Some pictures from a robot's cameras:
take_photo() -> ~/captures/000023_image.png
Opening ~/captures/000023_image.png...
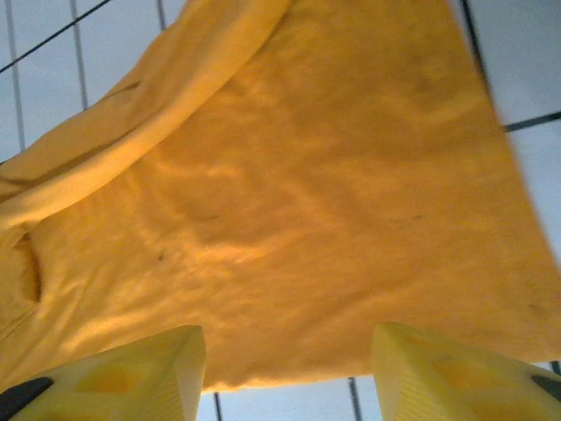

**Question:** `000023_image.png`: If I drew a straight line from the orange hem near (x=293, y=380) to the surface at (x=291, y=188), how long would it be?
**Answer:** 4.7in

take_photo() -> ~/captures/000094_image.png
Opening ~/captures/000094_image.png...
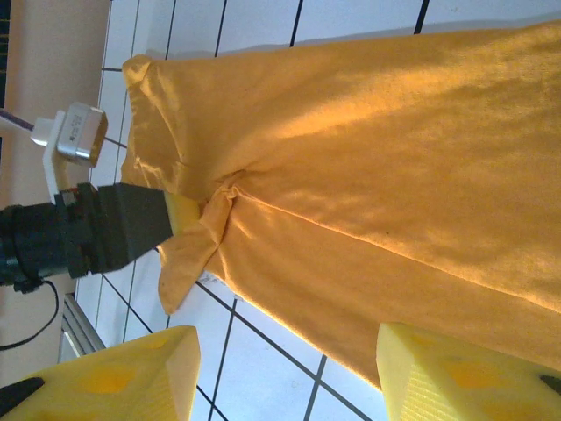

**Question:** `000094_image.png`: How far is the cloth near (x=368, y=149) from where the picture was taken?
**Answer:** 8.4in

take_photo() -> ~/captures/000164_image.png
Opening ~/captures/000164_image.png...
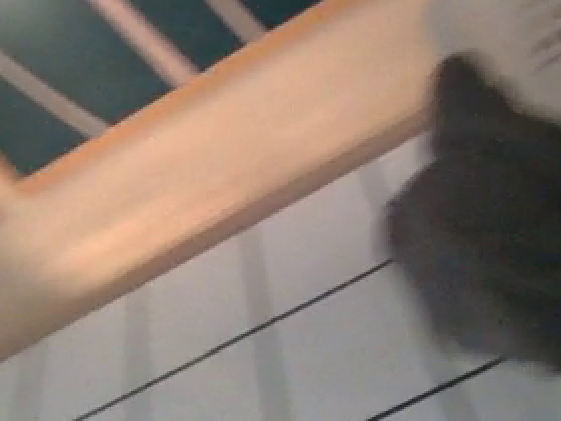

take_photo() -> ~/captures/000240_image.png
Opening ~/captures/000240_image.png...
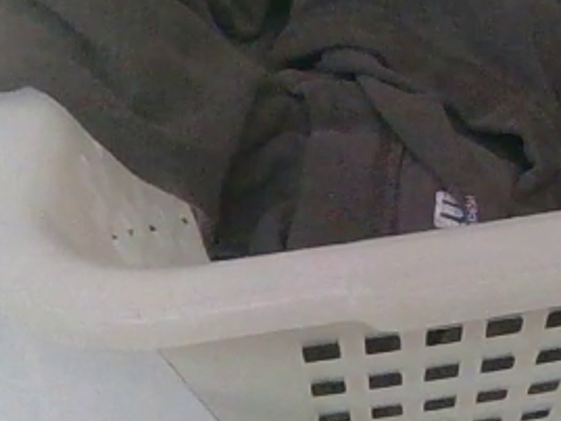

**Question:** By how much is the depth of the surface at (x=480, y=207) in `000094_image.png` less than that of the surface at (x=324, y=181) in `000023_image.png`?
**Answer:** 1.5in

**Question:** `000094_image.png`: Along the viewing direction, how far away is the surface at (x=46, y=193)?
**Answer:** 22.6in

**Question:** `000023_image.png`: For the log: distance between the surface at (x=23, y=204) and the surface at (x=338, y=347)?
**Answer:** 11.5in

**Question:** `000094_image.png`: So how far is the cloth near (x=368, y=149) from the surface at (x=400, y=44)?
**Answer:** 2.5in

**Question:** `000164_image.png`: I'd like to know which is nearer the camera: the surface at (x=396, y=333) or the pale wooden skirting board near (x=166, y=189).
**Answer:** the surface at (x=396, y=333)

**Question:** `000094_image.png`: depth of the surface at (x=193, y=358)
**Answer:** 3.5in

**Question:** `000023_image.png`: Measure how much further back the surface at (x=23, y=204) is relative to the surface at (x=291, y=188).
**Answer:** 3.4in

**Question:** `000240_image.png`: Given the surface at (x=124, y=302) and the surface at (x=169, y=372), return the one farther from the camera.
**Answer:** the surface at (x=169, y=372)

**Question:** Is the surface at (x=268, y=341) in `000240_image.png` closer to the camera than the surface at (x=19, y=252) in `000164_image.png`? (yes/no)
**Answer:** yes

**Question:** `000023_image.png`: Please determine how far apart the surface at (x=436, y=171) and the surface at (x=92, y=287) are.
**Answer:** 11.1in

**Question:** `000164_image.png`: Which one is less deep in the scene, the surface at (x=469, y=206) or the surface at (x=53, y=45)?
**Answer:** the surface at (x=469, y=206)

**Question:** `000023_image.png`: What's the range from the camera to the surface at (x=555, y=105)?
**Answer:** 6.4in

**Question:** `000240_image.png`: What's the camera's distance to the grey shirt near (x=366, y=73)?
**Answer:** 9.2in

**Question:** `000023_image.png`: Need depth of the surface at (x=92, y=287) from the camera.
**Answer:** 11.6in

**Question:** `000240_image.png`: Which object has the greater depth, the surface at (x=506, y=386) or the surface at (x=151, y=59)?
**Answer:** the surface at (x=151, y=59)

